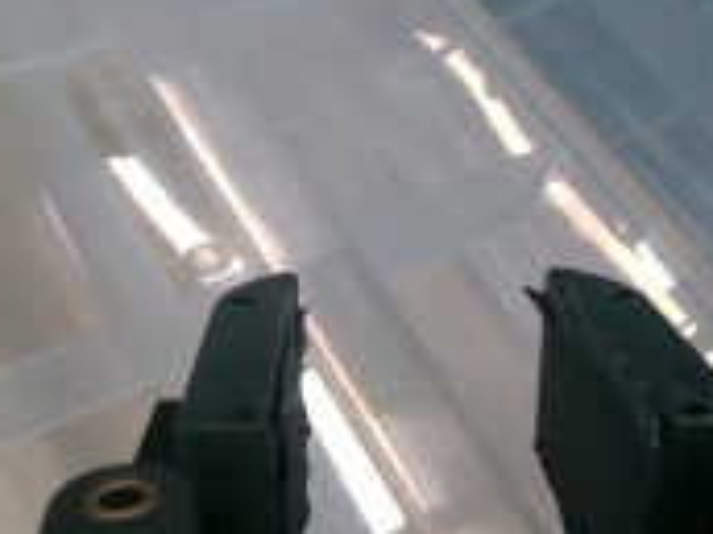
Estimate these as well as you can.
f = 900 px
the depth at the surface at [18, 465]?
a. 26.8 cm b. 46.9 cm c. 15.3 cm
a
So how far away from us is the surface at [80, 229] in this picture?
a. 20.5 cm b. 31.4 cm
b
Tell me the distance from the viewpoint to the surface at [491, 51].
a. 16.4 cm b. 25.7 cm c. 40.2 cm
c
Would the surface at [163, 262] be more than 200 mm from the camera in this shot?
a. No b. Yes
b
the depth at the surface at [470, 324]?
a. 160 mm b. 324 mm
b
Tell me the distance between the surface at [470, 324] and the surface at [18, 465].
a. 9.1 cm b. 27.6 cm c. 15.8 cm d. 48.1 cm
c
